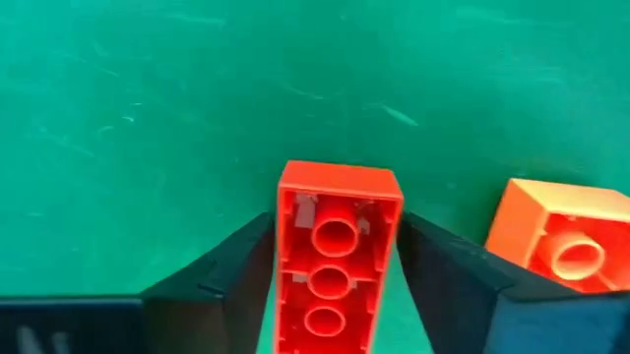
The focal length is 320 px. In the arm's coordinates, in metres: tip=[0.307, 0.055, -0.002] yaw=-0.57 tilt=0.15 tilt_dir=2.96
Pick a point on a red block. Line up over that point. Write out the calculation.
Red block: pixel (333, 265)
Spot straight below the gripper: (344, 231)
Error right in the image ≈ -0.003 m
Error up in the image ≈ -0.002 m
Image right, in the arm's axes = (cos(yaw), sin(yaw)) = (cos(-0.57), sin(-0.57)) = (0.842, -0.540)
Image up, in the arm's axes = (-sin(yaw), cos(yaw)) = (0.540, 0.842)
Move = error right × image right + error up × image up = -0.003 × (0.842, -0.540) + (-0.002) × (0.540, 0.842) = (-0.004, 0.000) m
Target = tip + move = (0.307, 0.055) + (-0.004, 0.000) = (0.303, 0.055) m
Length of the move = √((-0.004)² + 0.000²) = 0.004 m
Already lined up (within 0.02 m)? 0.004 < 0.02, so yes
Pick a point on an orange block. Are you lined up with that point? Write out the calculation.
Orange block: pixel (553, 241)
Spot straight below the gripper: (344, 231)
Error right in the image ≈ 0.061 m
Error up in the image ≈ 0.006 m (as if seen from straight overhead; perspective puts the point's pixel below the landing spot)
Image right, in the arm's axes = (cos(yaw), sin(yaw)) = (cos(-0.57), sin(-0.57)) = (0.842, -0.540)
Image up, in the arm's axes = (-sin(yaw), cos(yaw)) = (0.540, 0.842)
Move = error right × image right + error up × image up = 0.061 × (0.842, -0.540) + 0.006 × (0.540, 0.842) = (0.055, -0.028) m
Target = tip + move = (0.307, 0.055) + (0.055, -0.028) = (0.362, 0.027) m
Length of the move = √(0.055² + (-0.028)²) = 0.062 m
Lined up (within 0.02 m)? 0.062 ≥ 0.02, so no
